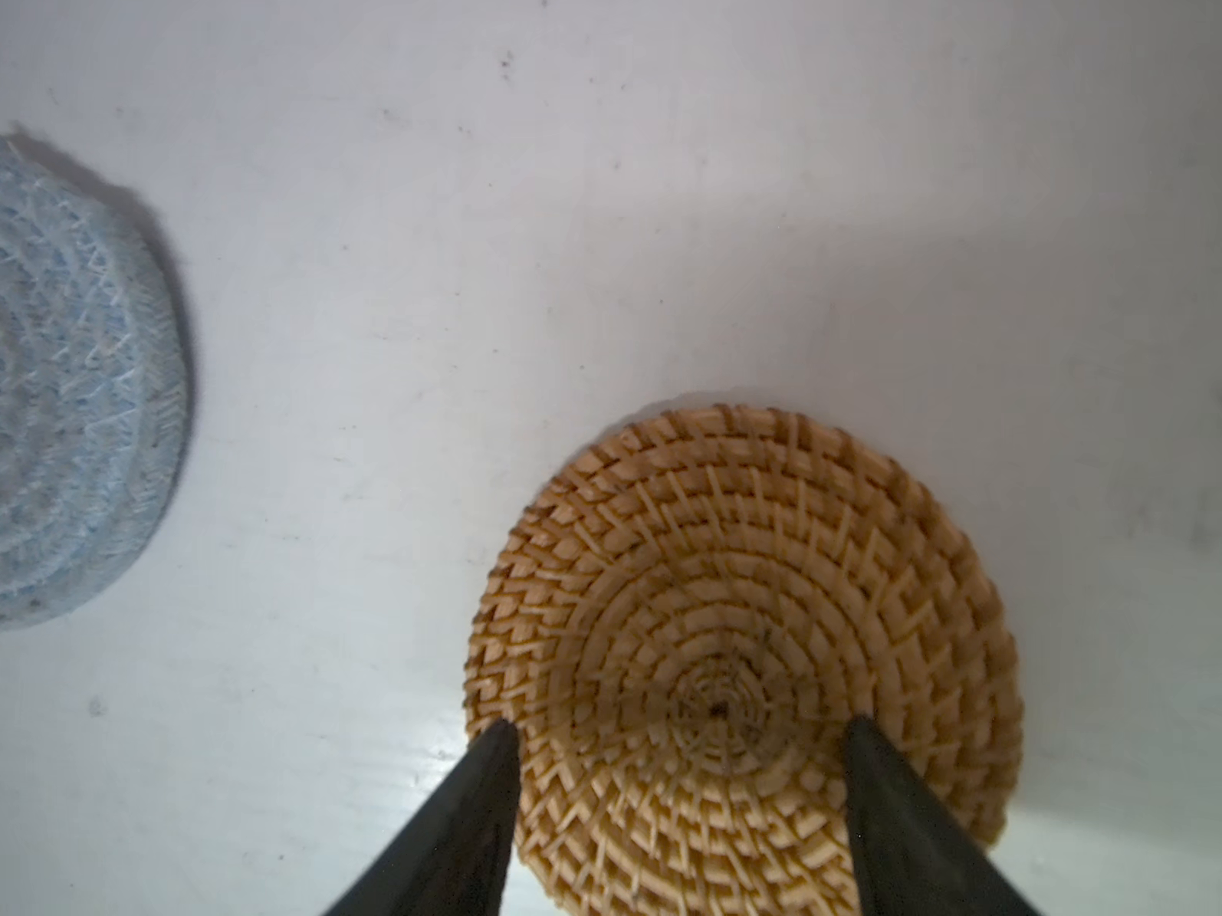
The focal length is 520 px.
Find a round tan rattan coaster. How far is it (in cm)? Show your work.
Pixel: (743, 569)
Opposite edges: (466, 659), (1018, 659)
Size in pixels = 1018 - 466 = 552 px
Actual size ≈ 10.7 cm
Depth = focal length · actual size / size in pixels = 520 · 10.7 / 552 = 10.1 cm
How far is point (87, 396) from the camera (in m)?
0.113
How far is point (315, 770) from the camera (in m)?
0.117
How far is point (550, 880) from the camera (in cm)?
10.6
